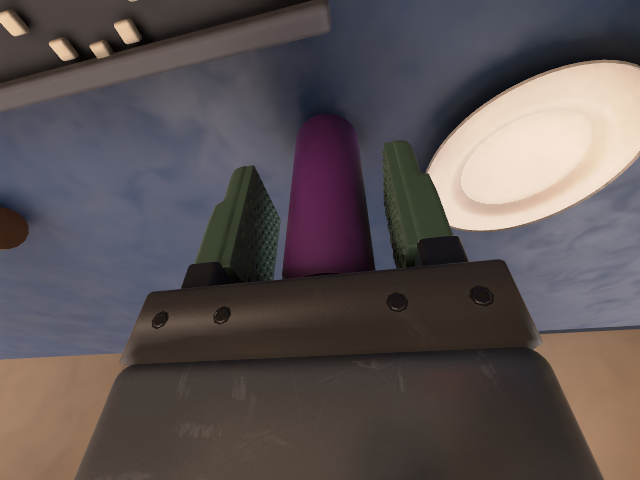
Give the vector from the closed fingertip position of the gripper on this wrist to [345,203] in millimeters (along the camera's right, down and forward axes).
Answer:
(7, 12, -29)

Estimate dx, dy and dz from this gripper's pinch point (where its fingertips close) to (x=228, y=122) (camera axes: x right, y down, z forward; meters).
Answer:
(-0.050, -0.036, 0.014)

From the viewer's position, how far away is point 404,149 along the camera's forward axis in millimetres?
103

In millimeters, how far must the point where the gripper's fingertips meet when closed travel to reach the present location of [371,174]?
52

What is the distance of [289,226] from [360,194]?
0.103 ft

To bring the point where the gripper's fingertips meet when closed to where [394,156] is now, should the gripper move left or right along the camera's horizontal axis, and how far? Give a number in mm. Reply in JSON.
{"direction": "right", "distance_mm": 26}

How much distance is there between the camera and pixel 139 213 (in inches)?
7.86

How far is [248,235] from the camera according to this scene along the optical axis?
4.11 inches

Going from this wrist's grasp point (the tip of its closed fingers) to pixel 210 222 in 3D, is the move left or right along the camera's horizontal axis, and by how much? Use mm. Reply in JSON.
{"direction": "left", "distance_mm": 43}

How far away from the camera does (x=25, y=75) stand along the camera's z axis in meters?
0.105

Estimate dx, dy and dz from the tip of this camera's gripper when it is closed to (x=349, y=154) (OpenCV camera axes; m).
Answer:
(0.011, -0.013, -0.008)

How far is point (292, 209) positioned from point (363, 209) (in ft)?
0.091

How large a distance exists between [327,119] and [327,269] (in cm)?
8.3

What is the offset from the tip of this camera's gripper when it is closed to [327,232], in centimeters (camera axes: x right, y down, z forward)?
(0.0, 2.3, -3.8)

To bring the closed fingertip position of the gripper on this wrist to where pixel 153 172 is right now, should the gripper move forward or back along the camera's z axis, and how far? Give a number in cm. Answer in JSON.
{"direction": "forward", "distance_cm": 4.0}

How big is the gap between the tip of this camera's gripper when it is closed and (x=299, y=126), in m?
0.040

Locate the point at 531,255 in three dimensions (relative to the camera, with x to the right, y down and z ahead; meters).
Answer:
(0.186, 0.014, 0.240)

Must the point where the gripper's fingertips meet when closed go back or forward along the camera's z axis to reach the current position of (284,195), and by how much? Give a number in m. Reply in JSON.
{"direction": "forward", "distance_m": 0.055}

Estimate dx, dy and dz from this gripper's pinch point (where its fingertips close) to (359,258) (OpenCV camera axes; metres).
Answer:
(0.011, 0.031, -0.041)

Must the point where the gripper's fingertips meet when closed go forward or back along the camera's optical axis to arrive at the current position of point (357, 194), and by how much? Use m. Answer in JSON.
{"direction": "back", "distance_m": 0.021}
